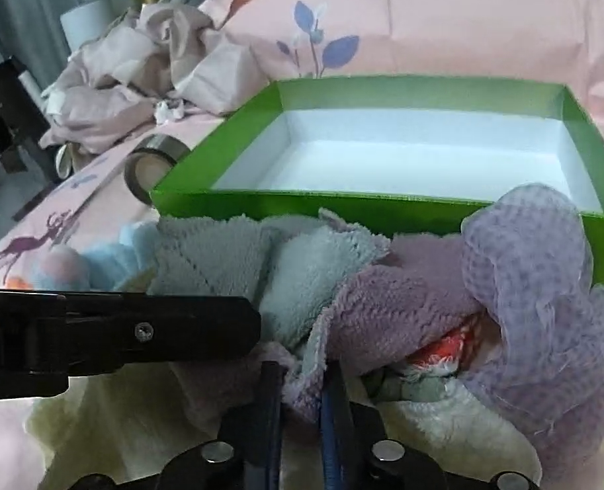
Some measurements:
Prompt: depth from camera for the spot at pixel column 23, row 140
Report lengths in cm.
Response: 106.5 centimetres, roughly.

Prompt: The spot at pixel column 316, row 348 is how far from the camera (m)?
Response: Its depth is about 0.111 metres.

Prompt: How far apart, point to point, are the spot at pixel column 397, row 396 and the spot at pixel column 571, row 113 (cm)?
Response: roughly 26.1 centimetres

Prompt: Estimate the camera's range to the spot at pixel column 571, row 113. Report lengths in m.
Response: 0.252 metres from the camera.

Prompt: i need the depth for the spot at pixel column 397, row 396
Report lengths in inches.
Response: That's 5.3 inches.

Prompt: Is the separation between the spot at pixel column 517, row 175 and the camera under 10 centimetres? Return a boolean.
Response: False

